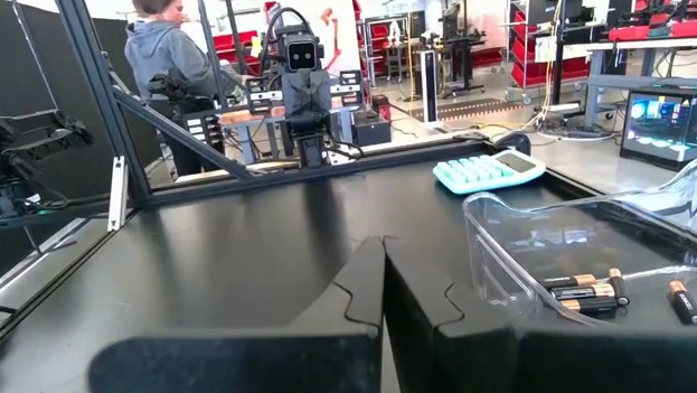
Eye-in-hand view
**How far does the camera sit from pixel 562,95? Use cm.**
440.3 cm from the camera.

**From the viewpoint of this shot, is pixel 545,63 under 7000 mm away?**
yes

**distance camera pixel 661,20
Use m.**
I'd say 2.962 m.

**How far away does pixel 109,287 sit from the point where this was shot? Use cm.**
Its depth is about 45.7 cm.

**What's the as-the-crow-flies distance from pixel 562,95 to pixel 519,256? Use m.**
Somewhere around 4.846 m.

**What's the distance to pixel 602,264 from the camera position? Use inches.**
Approximately 14.3 in.

